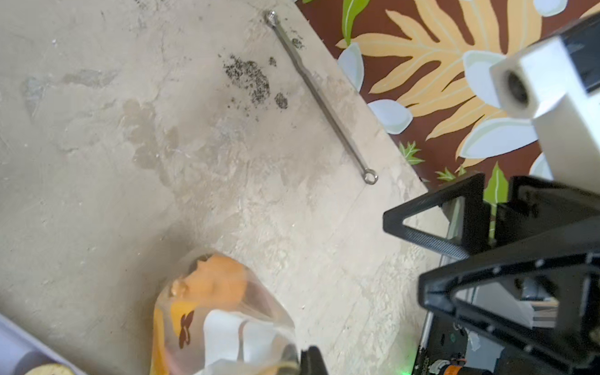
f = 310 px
Checking: how far is point (x=480, y=204) from my camera right now? Measure in cm. Roughly is fine.
23 centimetres
Checking: how far is point (x=383, y=78) from my camera right now? Measure in cm. Roughly is fine.
51 centimetres
Can you tell how much farther the camera is from point (x=290, y=312) than from point (x=557, y=210)? Measure in cm. Roughly is fine.
14 centimetres
Quick sanity check: point (x=189, y=39) more than 72 centimetres out from the camera? Yes or no?
no
Estimate the camera's range to point (x=260, y=170). Measure in cm. Roughly is fine.
32 centimetres
distance from point (x=383, y=78) to point (x=260, y=170)? Measure in cm. Roughly is fine.
30 centimetres
Looking at this photo, what's the depth of point (x=390, y=287)? Measure in cm. Roughly is fine.
39 centimetres
